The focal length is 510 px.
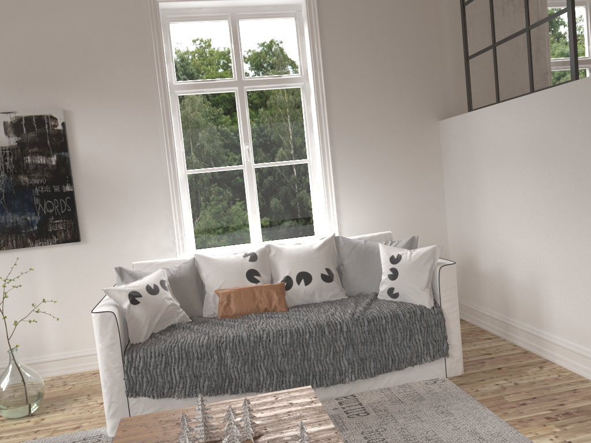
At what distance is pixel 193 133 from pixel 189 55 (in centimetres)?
58

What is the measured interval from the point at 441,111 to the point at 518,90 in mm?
843

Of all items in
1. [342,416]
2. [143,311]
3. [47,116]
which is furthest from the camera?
[47,116]

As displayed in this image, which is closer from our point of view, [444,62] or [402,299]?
[402,299]

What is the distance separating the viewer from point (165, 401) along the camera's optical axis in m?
2.58

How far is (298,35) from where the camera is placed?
3.93 meters

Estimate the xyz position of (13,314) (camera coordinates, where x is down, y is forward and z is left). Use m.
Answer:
(0.63, 3.49, 1.92)

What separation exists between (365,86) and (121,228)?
2.07 meters

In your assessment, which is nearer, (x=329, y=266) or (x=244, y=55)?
(x=329, y=266)

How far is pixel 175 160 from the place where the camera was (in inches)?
144

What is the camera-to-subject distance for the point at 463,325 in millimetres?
3777

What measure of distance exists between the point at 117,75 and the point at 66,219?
1046 millimetres

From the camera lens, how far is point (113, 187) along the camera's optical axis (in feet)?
11.7

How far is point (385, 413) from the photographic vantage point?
250cm

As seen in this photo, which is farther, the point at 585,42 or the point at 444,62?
the point at 585,42

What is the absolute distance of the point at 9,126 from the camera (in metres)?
3.39

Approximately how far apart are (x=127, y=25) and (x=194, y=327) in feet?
7.12

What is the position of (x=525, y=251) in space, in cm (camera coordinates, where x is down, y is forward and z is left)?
(18, 310, -139)

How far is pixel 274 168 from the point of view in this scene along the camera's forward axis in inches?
157

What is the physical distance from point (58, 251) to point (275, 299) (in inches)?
64.5

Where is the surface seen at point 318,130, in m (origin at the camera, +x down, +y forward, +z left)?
(-0.68, 3.85, -0.17)

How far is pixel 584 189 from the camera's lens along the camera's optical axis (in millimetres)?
2572

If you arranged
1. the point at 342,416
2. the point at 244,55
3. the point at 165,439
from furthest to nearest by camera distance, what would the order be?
the point at 244,55, the point at 342,416, the point at 165,439
